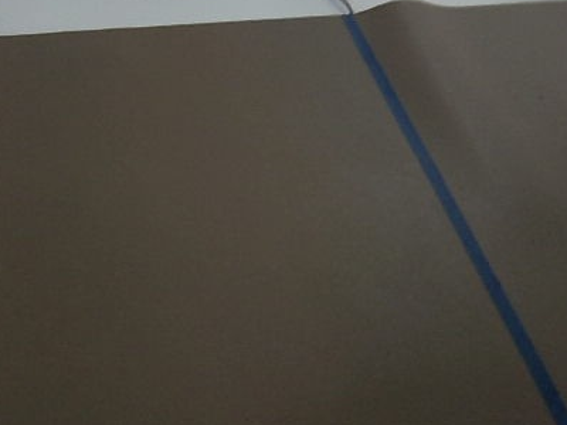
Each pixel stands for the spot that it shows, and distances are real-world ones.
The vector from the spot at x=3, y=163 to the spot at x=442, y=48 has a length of 40.7 cm.
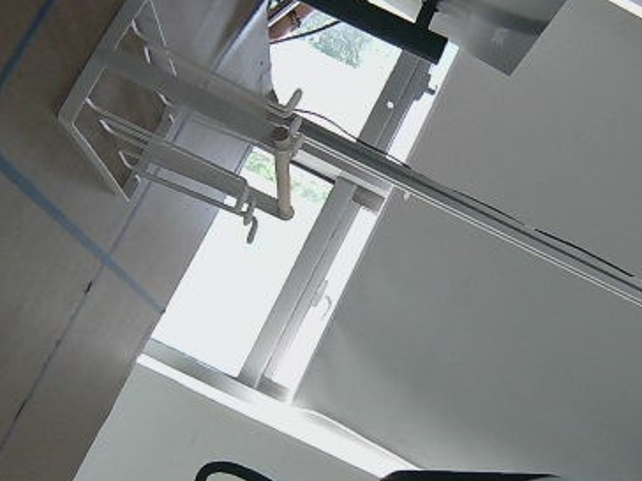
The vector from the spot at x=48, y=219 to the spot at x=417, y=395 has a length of 189.7 cm.
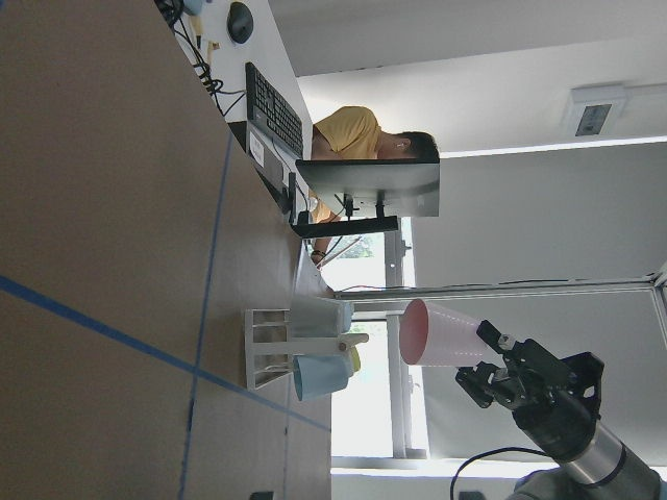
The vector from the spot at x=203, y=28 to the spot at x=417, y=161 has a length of 51.1 cm.
